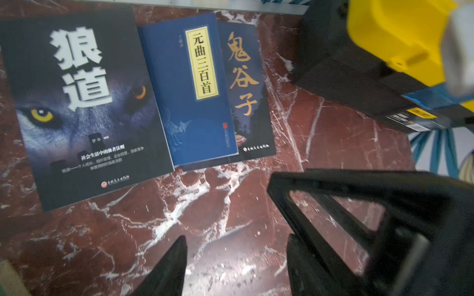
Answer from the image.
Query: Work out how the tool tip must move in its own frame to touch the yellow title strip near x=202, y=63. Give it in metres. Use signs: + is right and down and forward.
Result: (-0.046, -0.082, 0.187)
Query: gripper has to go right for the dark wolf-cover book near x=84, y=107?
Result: no
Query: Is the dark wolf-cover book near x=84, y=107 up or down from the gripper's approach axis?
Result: up
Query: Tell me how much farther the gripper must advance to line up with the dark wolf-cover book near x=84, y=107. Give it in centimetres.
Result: 13.5
